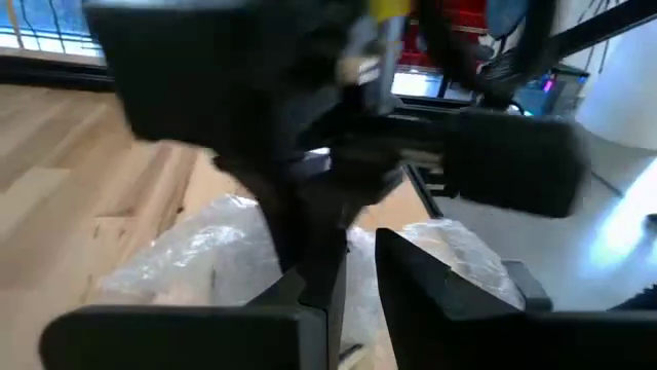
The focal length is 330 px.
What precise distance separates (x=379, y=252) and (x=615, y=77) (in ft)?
9.109

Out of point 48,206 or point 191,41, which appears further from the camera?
point 48,206

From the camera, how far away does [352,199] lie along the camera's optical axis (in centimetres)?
11.9

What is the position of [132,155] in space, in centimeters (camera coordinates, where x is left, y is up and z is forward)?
(24.4, 4.1, 40.6)

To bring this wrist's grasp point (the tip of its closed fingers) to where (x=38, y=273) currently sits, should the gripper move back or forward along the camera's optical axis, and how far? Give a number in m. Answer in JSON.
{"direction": "forward", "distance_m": 0.149}

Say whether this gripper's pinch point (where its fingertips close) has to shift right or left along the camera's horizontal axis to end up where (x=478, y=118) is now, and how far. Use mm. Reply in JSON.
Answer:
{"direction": "right", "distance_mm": 29}

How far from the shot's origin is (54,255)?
0.899 feet

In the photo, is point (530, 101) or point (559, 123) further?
point (530, 101)

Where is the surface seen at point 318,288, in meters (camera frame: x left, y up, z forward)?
(0.003, -0.020, 0.067)

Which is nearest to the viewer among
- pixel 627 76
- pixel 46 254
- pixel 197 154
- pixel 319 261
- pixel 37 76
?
pixel 319 261

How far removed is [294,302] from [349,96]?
0.236ft

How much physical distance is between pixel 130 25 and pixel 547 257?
59.18 inches

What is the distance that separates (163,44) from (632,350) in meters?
0.087

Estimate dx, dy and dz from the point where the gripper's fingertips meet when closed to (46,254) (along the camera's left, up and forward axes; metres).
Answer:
(0.247, -0.035, 0.164)

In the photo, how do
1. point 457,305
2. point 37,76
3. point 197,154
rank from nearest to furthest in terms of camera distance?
1. point 457,305
2. point 197,154
3. point 37,76

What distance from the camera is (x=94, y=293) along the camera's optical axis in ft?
0.823

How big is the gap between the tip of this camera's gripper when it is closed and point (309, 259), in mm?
31

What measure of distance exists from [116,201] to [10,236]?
0.271ft

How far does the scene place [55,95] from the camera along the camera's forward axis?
50.5cm

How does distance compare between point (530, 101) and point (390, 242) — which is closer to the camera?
point (390, 242)

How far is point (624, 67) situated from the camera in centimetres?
204.5

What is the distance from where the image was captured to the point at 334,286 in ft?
0.227

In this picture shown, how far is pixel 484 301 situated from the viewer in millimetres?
62

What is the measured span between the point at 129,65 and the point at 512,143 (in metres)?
0.092

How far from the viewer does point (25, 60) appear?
532 millimetres

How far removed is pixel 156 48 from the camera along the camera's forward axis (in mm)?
69

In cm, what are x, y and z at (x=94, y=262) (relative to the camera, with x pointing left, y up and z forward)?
(19.6, -6.1, 27.3)
